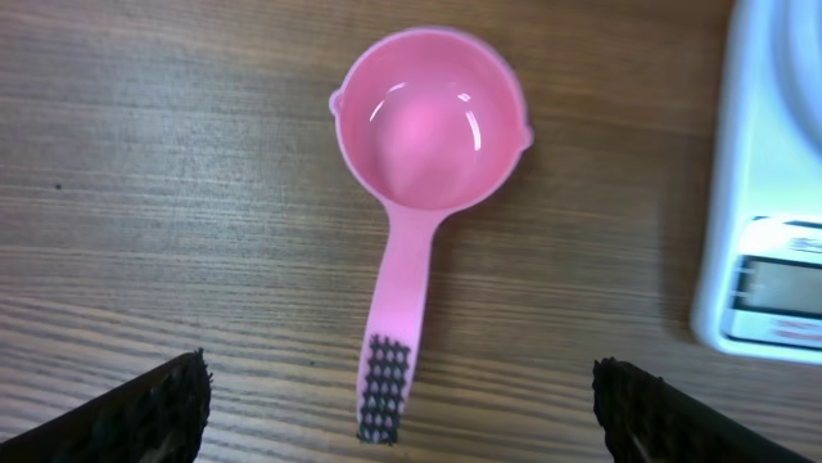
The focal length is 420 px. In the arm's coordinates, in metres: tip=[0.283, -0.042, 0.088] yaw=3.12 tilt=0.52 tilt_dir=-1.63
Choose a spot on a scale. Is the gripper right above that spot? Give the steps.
Scale: at (758, 301)
Where the gripper would land: (405, 330)
Offset right in the image: about 0.154 m
Offset up in the image: about 0.010 m
Image right, in the arm's axes = (cos(yaw), sin(yaw)) = (cos(3.12), sin(3.12)) = (-1.000, 0.022)
Image up, in the arm's axes = (-sin(yaw), cos(yaw)) = (-0.022, -1.000)
Move = offset right * image right + offset up * image up = 0.154 * (-1.000, 0.022) + 0.010 * (-0.022, -1.000) = (-0.154, -0.007) m
Goal = tip + move = (0.283, -0.042) + (-0.154, -0.007) = (0.129, -0.049) m
Length of the move = sqrt((-0.154)^2 + (-0.007)^2) = 0.154 m
Lined up (within 0.02 m)? 0.154 >= 0.02, so no
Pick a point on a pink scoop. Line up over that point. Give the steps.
Pink scoop: at (429, 102)
Where the gripper would land: (405, 330)
Offset right in the image: about 0.010 m
Offset up in the image: about 0.098 m
Image right, in the arm's axes = (cos(yaw), sin(yaw)) = (cos(3.12), sin(3.12)) = (-1.000, 0.022)
Image up, in the arm's axes = (-sin(yaw), cos(yaw)) = (-0.022, -1.000)
Move = offset right * image right + offset up * image up = 0.010 * (-1.000, 0.022) + 0.098 * (-0.022, -1.000) = (-0.012, -0.098) m
Goal = tip + move = (0.283, -0.042) + (-0.012, -0.098) = (0.271, -0.140) m
Length of the move = sqrt((-0.012)^2 + (-0.098)^2) = 0.099 m
Already lined up (within 0.02 m)? 0.099 >= 0.02, so no
